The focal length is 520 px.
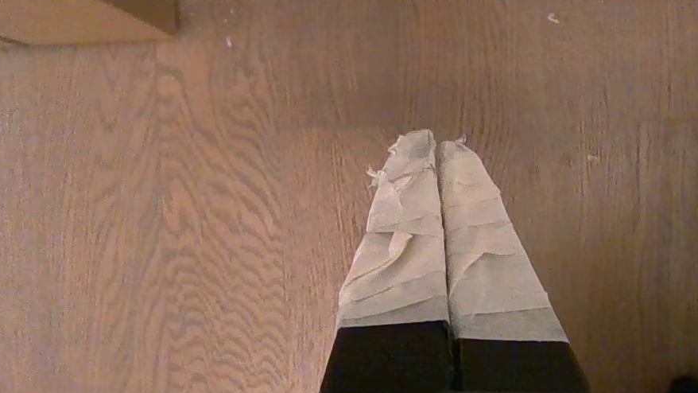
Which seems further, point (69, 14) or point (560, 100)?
point (560, 100)

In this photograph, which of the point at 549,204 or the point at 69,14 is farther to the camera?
the point at 549,204

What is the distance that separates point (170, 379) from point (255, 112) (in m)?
0.310

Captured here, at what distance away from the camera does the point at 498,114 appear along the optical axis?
1.783ft

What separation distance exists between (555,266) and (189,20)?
476 mm

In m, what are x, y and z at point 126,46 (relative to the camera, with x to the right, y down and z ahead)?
(-0.235, -0.159, 0.553)

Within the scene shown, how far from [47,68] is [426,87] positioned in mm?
404

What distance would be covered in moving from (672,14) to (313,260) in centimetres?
47.1

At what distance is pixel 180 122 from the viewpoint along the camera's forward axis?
0.560m

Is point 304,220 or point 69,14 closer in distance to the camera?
point 69,14

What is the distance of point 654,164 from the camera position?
21.30 inches

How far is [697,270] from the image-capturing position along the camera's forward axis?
0.551 m

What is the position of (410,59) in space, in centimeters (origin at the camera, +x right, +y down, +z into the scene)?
(6.6, -14.6, 54.2)

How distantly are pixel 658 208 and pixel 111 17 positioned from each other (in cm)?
57.6

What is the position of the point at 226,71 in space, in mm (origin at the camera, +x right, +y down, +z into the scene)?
(-129, -133, 552)

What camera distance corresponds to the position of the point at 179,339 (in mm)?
587

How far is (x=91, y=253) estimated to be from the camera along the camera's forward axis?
581mm

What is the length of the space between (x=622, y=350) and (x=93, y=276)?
59.1cm

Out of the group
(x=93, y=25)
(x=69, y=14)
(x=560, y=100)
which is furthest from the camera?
(x=560, y=100)

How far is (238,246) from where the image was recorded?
0.572m

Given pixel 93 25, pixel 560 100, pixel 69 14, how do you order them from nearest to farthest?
1. pixel 69 14
2. pixel 93 25
3. pixel 560 100

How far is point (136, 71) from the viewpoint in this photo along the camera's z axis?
21.90 inches

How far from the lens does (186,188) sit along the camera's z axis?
1.861ft
